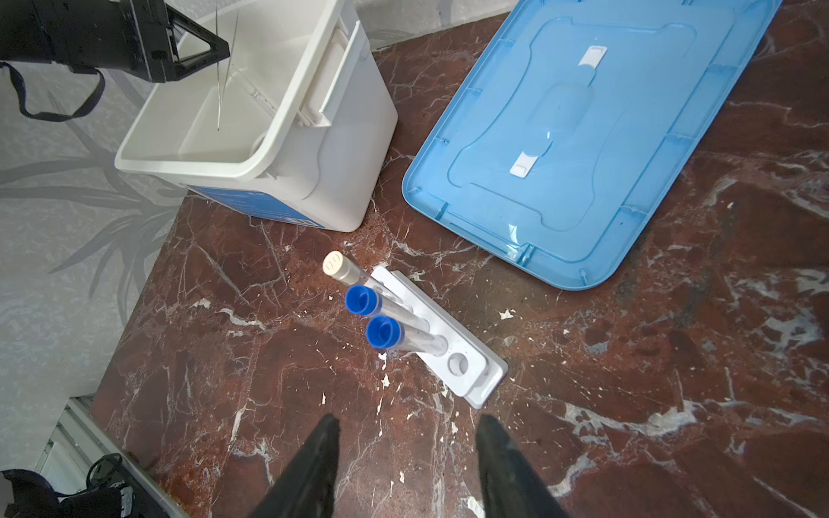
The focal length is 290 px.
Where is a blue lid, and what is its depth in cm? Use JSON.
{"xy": [559, 144], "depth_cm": 30.9}
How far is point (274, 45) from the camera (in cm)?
40.7
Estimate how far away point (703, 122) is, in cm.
25.8
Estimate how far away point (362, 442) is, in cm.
30.6
